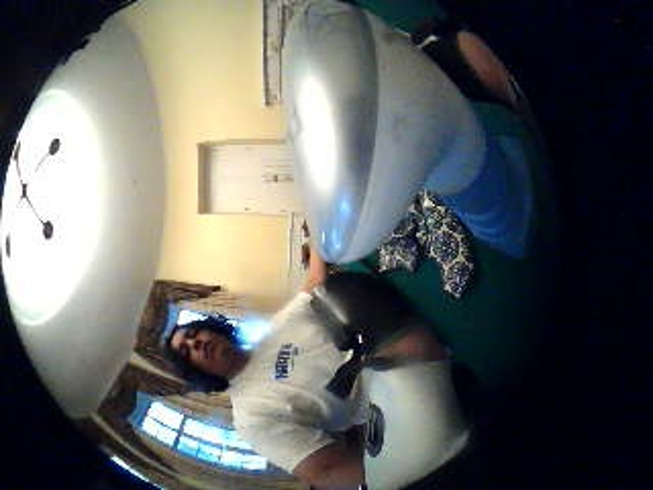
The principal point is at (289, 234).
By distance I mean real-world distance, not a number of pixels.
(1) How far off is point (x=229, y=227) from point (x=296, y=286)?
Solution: 172.9 cm
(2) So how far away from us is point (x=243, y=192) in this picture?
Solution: 317.7 cm
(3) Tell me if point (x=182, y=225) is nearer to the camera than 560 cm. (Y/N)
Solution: Y
